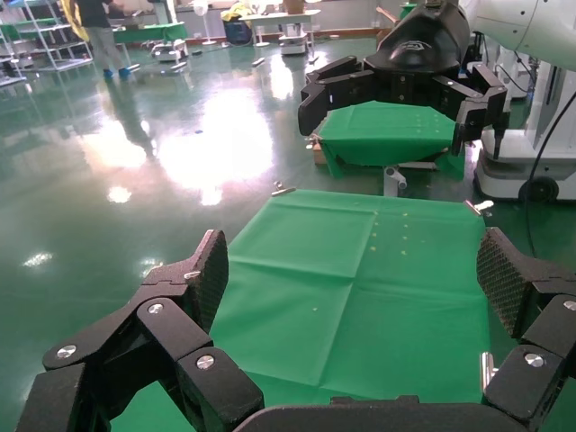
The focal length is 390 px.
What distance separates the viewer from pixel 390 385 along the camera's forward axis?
590 millimetres

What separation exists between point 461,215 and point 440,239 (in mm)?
130

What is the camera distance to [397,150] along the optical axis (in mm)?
1467

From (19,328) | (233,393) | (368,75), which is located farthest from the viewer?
(19,328)

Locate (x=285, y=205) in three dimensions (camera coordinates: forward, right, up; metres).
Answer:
(1.042, -0.003, 0.027)

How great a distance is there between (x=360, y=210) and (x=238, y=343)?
1.621 ft

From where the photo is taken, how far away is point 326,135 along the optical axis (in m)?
1.47

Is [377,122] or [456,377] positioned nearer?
[456,377]

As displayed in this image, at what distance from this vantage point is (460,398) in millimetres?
560

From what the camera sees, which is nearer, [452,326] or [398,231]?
[452,326]

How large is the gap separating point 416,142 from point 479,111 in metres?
1.25

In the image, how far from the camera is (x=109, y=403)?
0.10 meters

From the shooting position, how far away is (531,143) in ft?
5.79

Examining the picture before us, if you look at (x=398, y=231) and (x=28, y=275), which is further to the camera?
(x=28, y=275)

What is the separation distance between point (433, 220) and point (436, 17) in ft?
2.37

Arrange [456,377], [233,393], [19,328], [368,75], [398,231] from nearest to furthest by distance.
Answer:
1. [233,393]
2. [368,75]
3. [456,377]
4. [398,231]
5. [19,328]

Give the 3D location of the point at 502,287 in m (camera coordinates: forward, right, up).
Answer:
(0.130, 0.075, -0.025)

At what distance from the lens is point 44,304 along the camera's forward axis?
158.9 centimetres

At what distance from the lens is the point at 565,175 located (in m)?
1.72

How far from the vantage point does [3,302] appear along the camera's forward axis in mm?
1609

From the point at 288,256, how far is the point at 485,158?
1452mm

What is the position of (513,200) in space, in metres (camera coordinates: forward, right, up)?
(1.864, 1.136, 0.080)

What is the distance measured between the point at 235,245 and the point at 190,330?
815 millimetres
